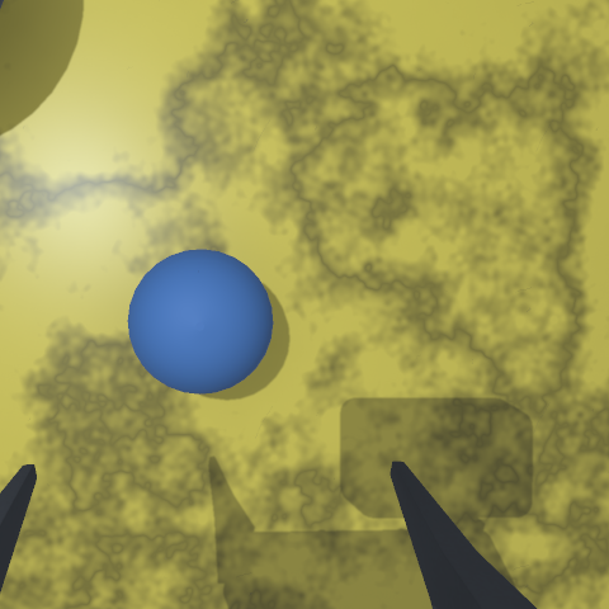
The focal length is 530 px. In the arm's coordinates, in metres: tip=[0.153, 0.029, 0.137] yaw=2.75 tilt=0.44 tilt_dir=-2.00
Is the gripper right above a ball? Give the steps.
Ball: at (201, 321)
Where the gripper would land: (211, 390)
Error right in the image ≈ -0.004 m
Error up in the image ≈ 0.032 m
Image right, in the arm's axes = (cos(yaw), sin(yaw)) = (cos(2.75), sin(2.75)) = (-0.924, 0.382)
Image up, in the arm's axes = (-sin(yaw), cos(yaw)) = (-0.382, -0.924)
Move = error right × image right + error up × image up = -0.004 × (-0.924, 0.382) + 0.032 × (-0.382, -0.924) = (-0.009, -0.031) m
Target = tip + move = (0.153, 0.029) + (-0.009, -0.031) = (0.144, -0.002) m
Distance to move = √((-0.009)² + (-0.031)²) = 0.032 m
Lined up (within 0.02 m)? 0.032 ≥ 0.02, so no
